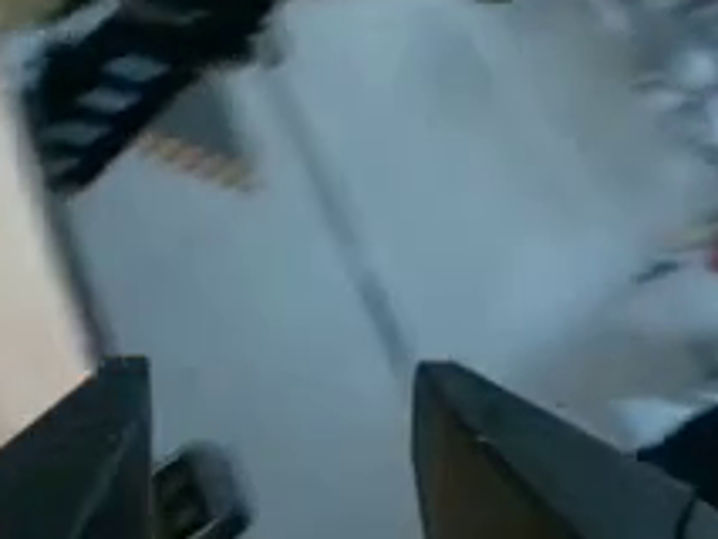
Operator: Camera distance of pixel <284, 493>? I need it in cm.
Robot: 202.2 centimeters
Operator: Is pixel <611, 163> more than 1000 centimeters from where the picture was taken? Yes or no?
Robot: no
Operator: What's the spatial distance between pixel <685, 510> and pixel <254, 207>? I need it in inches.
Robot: 98.1 inches
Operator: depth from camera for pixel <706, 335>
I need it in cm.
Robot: 424.7 centimeters
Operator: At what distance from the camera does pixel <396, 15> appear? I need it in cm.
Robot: 404.5 centimeters
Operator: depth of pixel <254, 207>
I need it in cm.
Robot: 254.9 centimeters
